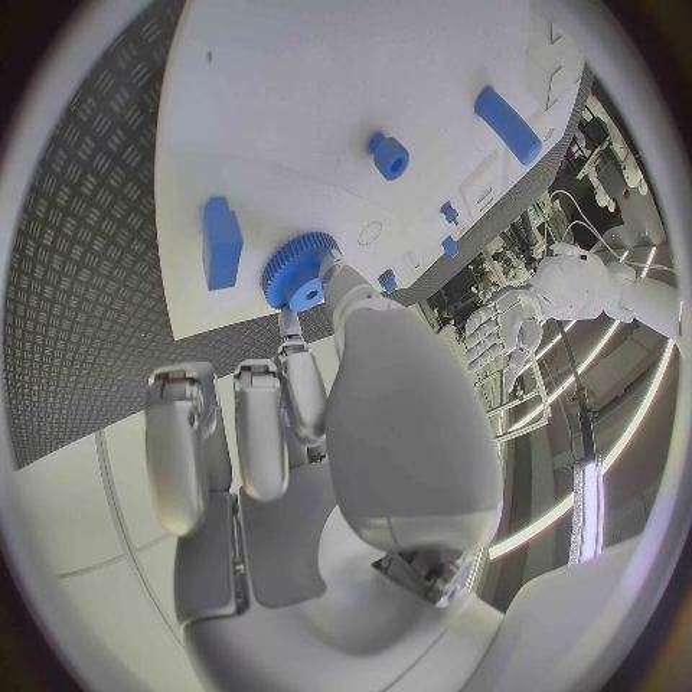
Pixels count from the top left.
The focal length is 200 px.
Input: camera to point column 251, row 304 distance pls
Answer in centimetres. Return JSON.
Output: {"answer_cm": 14.3}
Input: Point column 265, row 286 and point column 166, row 302: distance? Answer in centimetres. Return JSON.
Output: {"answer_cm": 6.2}
Input: Which is nearer to the camera, would you say: point column 273, row 299 or point column 227, row 237? Return JSON.
Output: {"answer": "point column 227, row 237"}
